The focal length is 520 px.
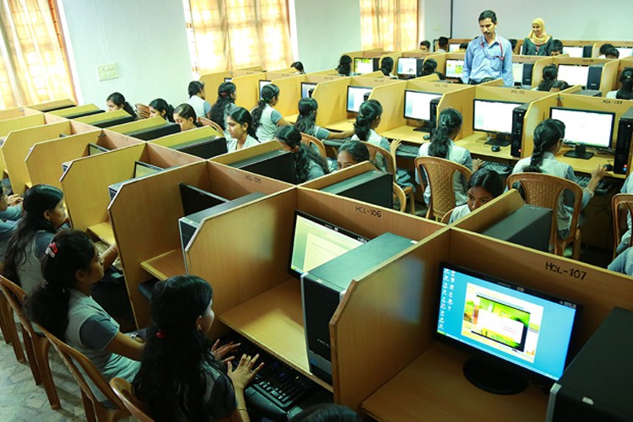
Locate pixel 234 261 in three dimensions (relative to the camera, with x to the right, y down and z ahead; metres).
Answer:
(-0.32, 0.20, 2.03)

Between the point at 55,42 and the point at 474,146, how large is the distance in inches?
193

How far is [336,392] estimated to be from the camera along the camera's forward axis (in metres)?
1.44

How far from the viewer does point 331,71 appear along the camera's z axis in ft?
21.7

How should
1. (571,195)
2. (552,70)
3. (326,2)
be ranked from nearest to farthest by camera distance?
(571,195) < (552,70) < (326,2)

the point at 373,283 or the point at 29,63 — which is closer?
the point at 373,283

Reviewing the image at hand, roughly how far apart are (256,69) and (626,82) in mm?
4580

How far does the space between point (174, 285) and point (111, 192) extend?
4.18 feet

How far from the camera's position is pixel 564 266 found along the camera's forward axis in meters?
1.43

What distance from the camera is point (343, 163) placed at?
2830 millimetres

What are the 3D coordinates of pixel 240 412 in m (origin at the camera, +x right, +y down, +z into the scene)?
(-0.23, 0.62, 1.58)

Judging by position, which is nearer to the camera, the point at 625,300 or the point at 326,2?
the point at 625,300

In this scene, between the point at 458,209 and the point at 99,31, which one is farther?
the point at 99,31

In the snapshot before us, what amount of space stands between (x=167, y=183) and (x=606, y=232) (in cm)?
296

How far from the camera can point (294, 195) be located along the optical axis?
217 cm

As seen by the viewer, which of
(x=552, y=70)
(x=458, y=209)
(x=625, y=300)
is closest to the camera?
(x=625, y=300)

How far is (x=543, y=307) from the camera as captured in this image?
4.61 feet

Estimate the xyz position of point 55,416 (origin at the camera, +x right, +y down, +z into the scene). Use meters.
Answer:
(-1.23, 0.97, 2.43)

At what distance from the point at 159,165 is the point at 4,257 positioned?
3.29ft

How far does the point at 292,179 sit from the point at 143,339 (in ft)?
3.74

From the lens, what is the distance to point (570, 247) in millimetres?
3699

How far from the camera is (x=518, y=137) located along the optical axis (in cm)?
384

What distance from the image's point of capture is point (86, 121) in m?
4.04
